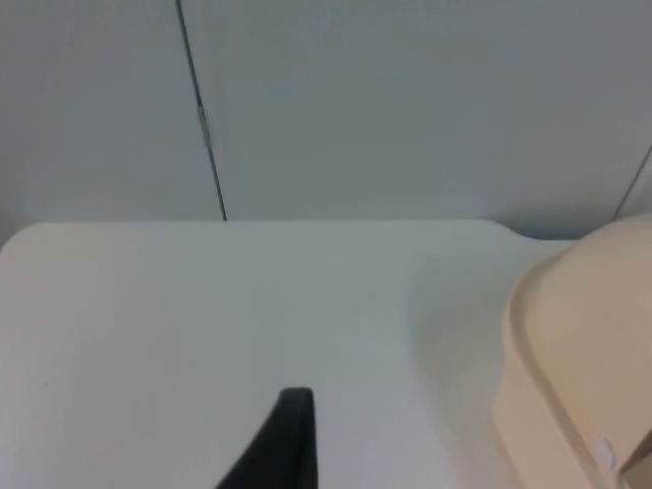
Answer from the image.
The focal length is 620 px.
Prompt: How far back from the lens is the grey partition wall seen at (409, 102)?
Response: Roughly 53 cm.

Prompt: In this picture, how far from the camera is the spot at pixel (161, 399)?
Response: Roughly 51 cm.

Prompt: How far does the camera sit from the spot at pixel (177, 368)?
Response: Roughly 53 cm.

Prompt: Which one is more in the foreground, the spot at pixel (542, 195) or the spot at pixel (167, 449)?
Response: The spot at pixel (167, 449).

Prompt: If I'm looking through this camera, how far away is the spot at pixel (287, 344)?
Response: Roughly 55 cm.

Prompt: distance from camera to the spot at pixel (173, 125)?
Response: Roughly 54 cm.

Prompt: Please tell me the depth of the spot at pixel (106, 392) as seen from the camera.
Response: Roughly 52 cm.

